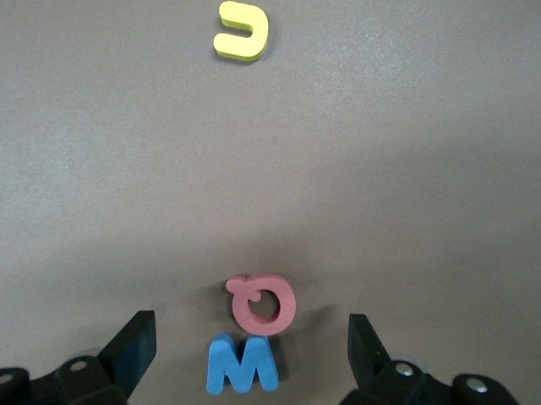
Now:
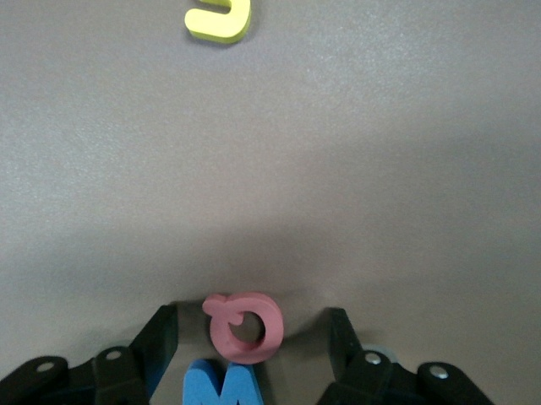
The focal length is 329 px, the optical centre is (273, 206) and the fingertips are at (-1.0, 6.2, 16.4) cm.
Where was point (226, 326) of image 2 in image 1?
[246, 303]
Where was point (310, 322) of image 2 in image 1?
[321, 302]
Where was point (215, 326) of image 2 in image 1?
[236, 302]
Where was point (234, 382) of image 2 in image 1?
[253, 352]
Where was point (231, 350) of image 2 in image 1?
[250, 323]
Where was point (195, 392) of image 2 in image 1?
[219, 361]
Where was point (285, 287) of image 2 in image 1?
[297, 269]
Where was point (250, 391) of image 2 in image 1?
[266, 359]
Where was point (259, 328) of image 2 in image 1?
[275, 303]
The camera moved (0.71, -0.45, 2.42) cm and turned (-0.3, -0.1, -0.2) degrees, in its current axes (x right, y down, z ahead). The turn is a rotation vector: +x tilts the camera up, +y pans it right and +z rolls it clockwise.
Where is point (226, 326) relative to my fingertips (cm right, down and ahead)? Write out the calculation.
In image 1: (246, 303)
Lens distortion: small
Without the rotation = (246, 303) rotated by (0.3, 0.1, 0.2) degrees = (246, 301)
Shift in y = 301 - 326 = -25 px
Pixels from centre = 301 - 206 = 95 px
Depth = (focal length * move down - pixels from centre * move ahead) / shift = (329 * (-0.45) - 95 * 2.42) / (-25) = (-148.05 - 229.9) / (-25) = -377.95 / (-25) = 15.1 cm
Right of the camera = (x - centre x) * depth / focal length = (226 - 273) * 15.1 / 329 = -2.2 cm
Down from the camera = (y - centre y) * depth / focal length = (326 - 206) * 15.1 / 329 = 5.5 cm
Offset = (right, down, depth) - fingertips = (-2.2, 5.5, 15.1) - (-1.0, 6.2, 16.4) = (-1.2, -0.7, -1.3) cm
Between the fingers? yes
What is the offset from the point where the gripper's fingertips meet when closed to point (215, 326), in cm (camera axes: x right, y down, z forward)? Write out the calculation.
In image 1: (236, 302)
Lens distortion: small
Without the rotation = (236, 302) rotated by (0.3, 0.1, 0.2) degrees = (236, 300)
Shift in y = 300 - 326 = -26 px
Pixels from centre = 300 - 206 = 94 px
Depth = (focal length * move down - pixels from centre * move ahead) / shift = (329 * (-0.45) - 94 * 2.42) / (-26) = (-148.05 - 227.48) / (-26) = -375.53 / (-26) = 14.4 cm
Right of the camera = (x - centre x) * depth / focal length = (215 - 273) * 14.4 / 329 = -2.5 cm
Down from the camera = (y - centre y) * depth / focal length = (326 - 206) * 14.4 / 329 = 5.3 cm
Offset = (right, down, depth) - fingertips = (-2.5, 5.3, 14.4) - (-1.0, 6.2, 16.4) = (-1.5, -0.9, -2.0) cm
Between the fingers? maybe
